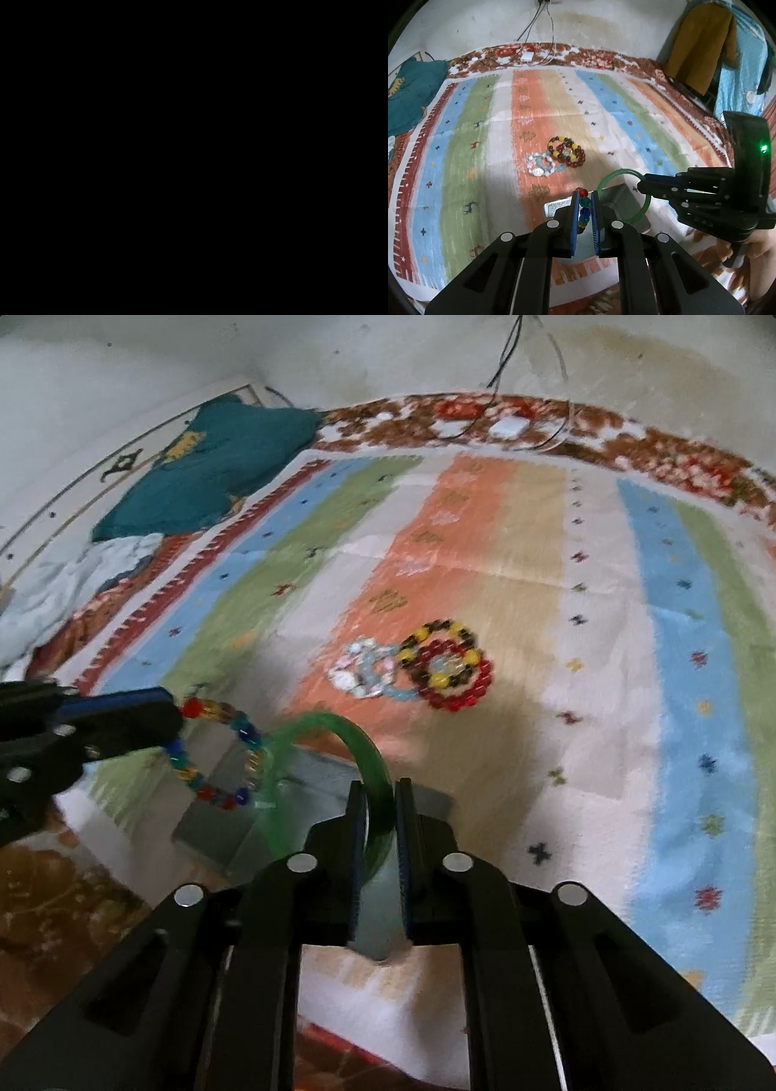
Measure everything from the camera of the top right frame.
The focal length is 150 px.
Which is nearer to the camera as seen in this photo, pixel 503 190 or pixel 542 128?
pixel 503 190

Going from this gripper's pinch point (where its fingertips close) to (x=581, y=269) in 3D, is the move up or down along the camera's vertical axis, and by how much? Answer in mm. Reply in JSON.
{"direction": "down", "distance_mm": 142}

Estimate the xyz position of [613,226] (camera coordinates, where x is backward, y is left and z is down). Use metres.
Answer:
(-0.079, -0.017, 0.038)

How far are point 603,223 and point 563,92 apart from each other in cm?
53.3

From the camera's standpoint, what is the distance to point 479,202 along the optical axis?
0.218 m

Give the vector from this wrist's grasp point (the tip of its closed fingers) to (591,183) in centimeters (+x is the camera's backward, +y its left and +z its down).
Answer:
(-17.8, -1.6, 1.4)

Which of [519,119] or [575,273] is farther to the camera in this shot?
[519,119]

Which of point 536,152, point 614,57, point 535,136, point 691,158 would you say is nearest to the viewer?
point 536,152

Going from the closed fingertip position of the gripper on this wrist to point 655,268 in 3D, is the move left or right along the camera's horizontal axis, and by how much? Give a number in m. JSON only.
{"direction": "right", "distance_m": 0.035}

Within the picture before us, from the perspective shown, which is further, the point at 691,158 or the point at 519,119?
the point at 691,158

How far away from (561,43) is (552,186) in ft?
3.363

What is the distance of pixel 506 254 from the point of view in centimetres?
5.0

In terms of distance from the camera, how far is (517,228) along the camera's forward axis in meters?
0.215

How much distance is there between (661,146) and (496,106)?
1.843ft

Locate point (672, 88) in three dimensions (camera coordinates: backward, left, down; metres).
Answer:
(-0.957, -0.714, -0.580)

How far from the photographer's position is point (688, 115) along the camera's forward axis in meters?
0.739

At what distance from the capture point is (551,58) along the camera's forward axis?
0.723 m

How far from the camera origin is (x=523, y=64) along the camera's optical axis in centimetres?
64.5

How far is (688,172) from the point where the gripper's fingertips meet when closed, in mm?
138

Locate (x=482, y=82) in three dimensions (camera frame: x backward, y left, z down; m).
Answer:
(-0.474, 0.449, -0.341)

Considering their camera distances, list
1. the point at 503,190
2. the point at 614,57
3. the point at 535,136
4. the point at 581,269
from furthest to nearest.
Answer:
the point at 614,57, the point at 535,136, the point at 503,190, the point at 581,269

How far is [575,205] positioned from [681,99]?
1.187 m

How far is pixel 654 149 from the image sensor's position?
0.436 meters

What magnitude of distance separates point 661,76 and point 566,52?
0.801m

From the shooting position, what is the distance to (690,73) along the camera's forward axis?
0.834 metres

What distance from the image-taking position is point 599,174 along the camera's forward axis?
32.8cm

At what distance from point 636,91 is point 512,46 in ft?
2.805
